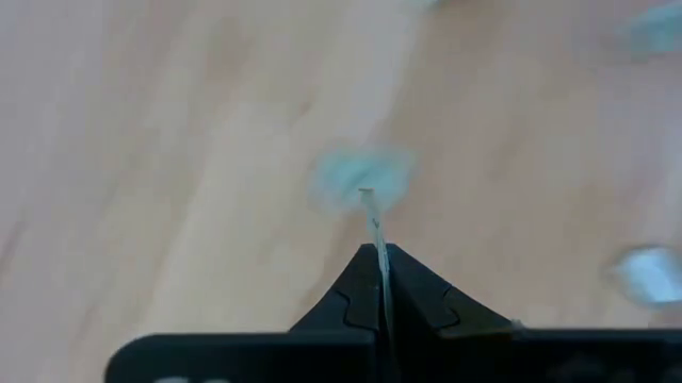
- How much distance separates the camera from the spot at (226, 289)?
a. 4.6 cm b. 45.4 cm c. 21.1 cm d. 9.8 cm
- c
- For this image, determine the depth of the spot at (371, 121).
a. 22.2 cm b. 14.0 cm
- a
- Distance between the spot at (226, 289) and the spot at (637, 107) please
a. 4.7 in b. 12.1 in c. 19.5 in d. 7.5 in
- b
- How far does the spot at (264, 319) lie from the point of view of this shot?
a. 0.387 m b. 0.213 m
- b
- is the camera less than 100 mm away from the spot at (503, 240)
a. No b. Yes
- a
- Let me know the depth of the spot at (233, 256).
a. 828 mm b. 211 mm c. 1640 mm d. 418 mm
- b
